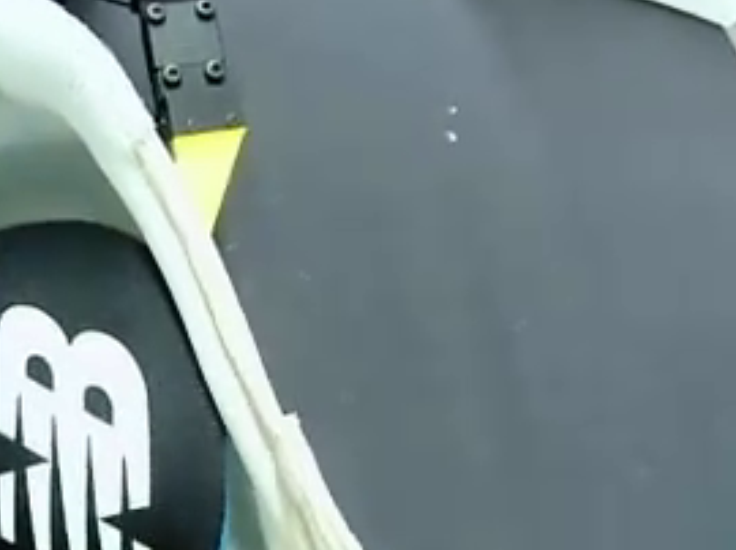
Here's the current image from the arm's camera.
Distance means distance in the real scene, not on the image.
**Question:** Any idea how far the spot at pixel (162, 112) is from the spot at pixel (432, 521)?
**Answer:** roughly 156 mm

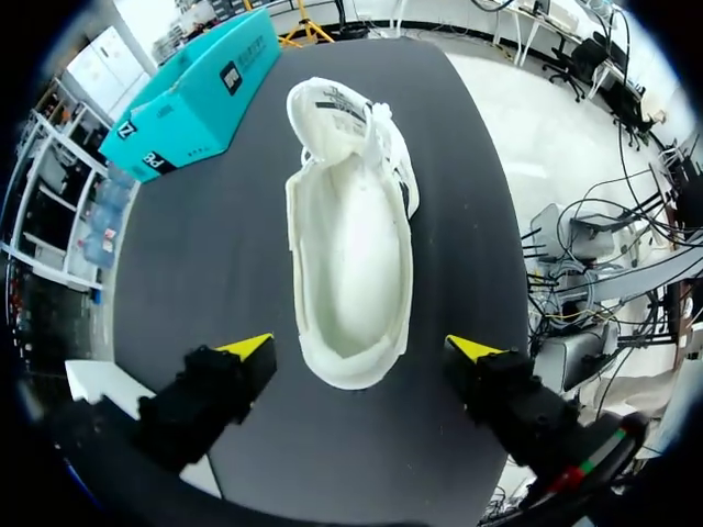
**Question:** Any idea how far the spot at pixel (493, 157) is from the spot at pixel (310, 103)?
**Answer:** roughly 258 mm

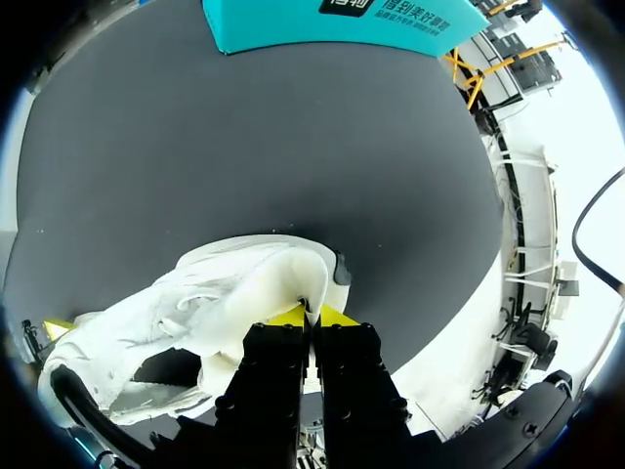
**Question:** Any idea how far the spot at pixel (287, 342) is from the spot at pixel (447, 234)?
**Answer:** roughly 232 mm

